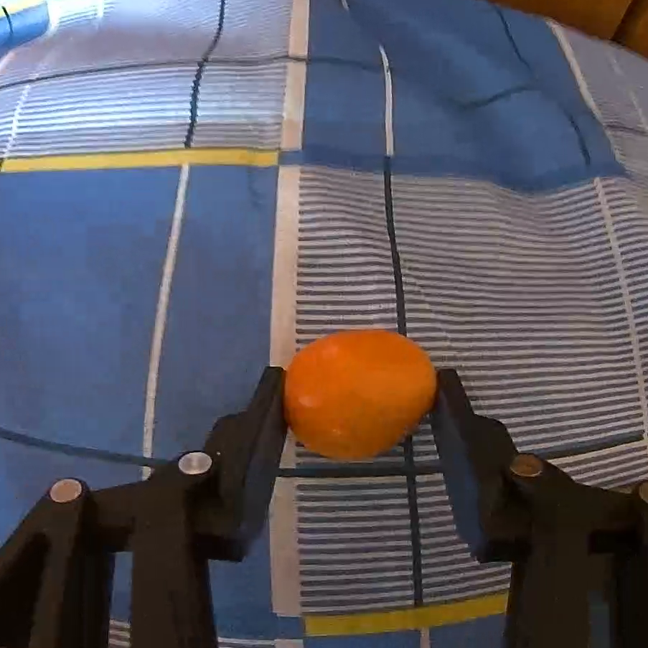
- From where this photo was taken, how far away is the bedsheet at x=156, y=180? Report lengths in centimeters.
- 15.0 cm
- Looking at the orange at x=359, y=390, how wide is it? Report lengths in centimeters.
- 3.8 cm
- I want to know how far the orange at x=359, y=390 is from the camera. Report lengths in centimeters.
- 10.2 cm
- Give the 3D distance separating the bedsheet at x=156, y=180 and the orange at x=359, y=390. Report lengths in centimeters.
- 10.8 cm
